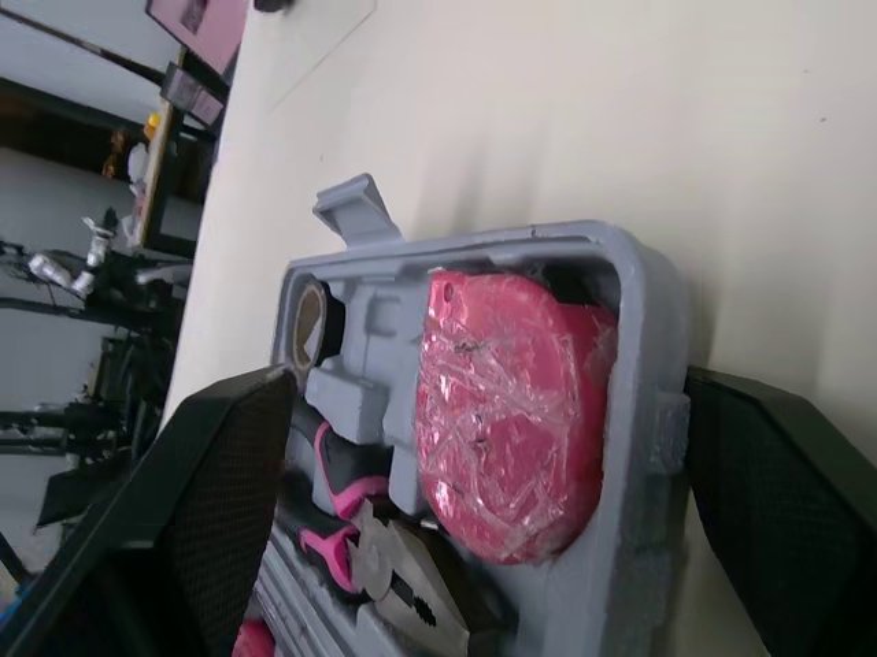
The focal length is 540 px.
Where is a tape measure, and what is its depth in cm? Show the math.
Position in the image: (507, 409)
Endpoints: (495, 563), (526, 276)
Span in pixels = sqrt((526 - 495)^2 + (563 - 276)^2) = 289 px
Real span: about 5.6 cm
Distance from the camera = focal length * real span / span in pixels = 540 * 5.6 / 289 = 10.5 cm
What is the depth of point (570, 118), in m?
0.144
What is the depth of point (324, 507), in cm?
19.2
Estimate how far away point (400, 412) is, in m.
0.159
